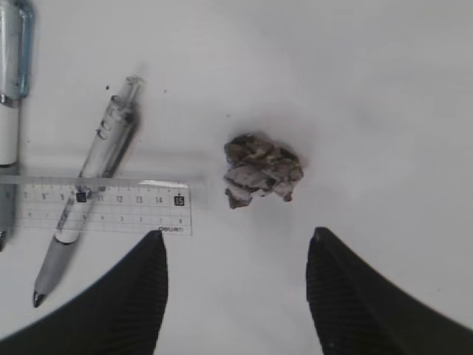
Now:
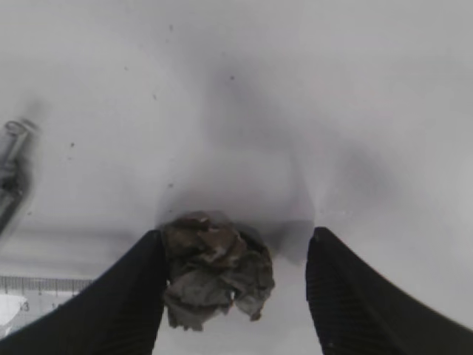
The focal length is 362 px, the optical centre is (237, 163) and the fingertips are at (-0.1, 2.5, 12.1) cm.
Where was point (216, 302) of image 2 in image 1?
[258, 186]
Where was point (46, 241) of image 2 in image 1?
[151, 160]
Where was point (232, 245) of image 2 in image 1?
[270, 150]
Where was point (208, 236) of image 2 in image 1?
[253, 145]
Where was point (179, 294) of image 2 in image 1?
[233, 177]
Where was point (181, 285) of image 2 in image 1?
[234, 172]
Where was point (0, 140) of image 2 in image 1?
[124, 88]
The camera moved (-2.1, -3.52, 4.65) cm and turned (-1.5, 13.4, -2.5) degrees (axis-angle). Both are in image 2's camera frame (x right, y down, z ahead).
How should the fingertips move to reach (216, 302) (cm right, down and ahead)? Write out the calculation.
In image 1: (258, 186)
Lens distortion: small
Without the rotation = (258, 186) rotated by (1.5, -13.4, 2.5) degrees = (172, 176)
Parallax in y = 176 - 302 = -126 px
Pixels from centre = 176 - 163 = 13 px
Depth = (focal length * move down - pixels from centre * move ahead) / parallax = (362 * (-3.52) - 13 * 4.65) / (-126) = (-1274.24 - 60.45) / (-126) = -1334.69 / (-126) = 10.6 cm
Right of the camera = (x - centre x) * depth / focal length = (216 - 237) * 10.6 / 362 = -0.6 cm
Down from the camera = (y - centre y) * depth / focal length = (302 - 163) * 10.6 / 362 = 4.1 cm
Offset = (right, down, depth) - fingertips = (-0.6, 4.1, 10.6) - (-0.1, 2.5, 12.1) = (-0.5, 1.6, -1.5) cm
Would the fingertips close on that exact spot? yes
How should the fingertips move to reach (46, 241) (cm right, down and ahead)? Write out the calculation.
In image 1: (151, 160)
Lens distortion: small
Without the rotation = (151, 160) rotated by (1.5, -13.4, 2.5) degrees = (55, 144)
Parallax in y = 144 - 241 = -97 px
Pixels from centre = 144 - 163 = -19 px
Depth = (focal length * move down - pixels from centre * move ahead) / parallax = (362 * (-3.52) - (-19) * 4.65) / (-97) = (-1274.24 - (-88.35)) / (-97) = -1185.89 / (-97) = 12.2 cm
Right of the camera = (x - centre x) * depth / focal length = (46 - 237) * 12.2 / 362 = -6.4 cm
Down from the camera = (y - centre y) * depth / focal length = (241 - 163) * 12.2 / 362 = 2.6 cm
Offset = (right, down, depth) - fingertips = (-6.4, 2.6, 12.2) - (-0.1, 2.5, 12.1) = (-6.3, 0.1, 0.1) cm
Would the fingertips close on that exact spot? no
